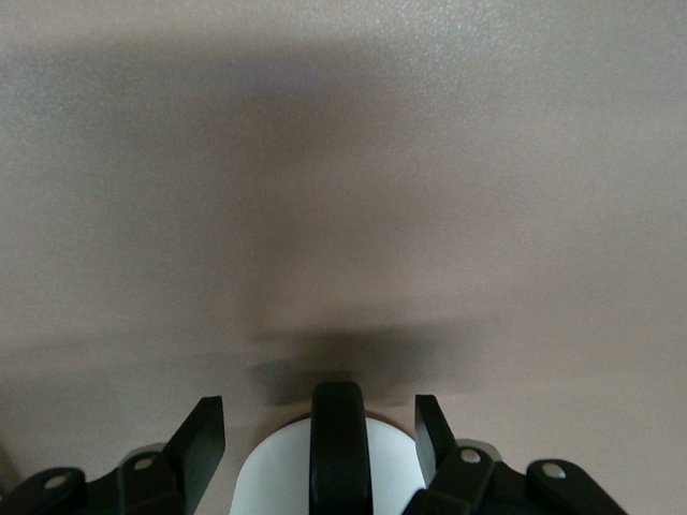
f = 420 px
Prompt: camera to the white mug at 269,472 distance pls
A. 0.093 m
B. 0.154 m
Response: B

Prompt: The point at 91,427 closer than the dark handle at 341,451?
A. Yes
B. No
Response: B

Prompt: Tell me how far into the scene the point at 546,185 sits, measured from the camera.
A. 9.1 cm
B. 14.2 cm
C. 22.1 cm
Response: B

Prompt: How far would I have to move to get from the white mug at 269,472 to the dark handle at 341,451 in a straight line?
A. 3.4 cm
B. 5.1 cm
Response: B

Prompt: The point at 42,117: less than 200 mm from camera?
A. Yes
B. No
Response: A

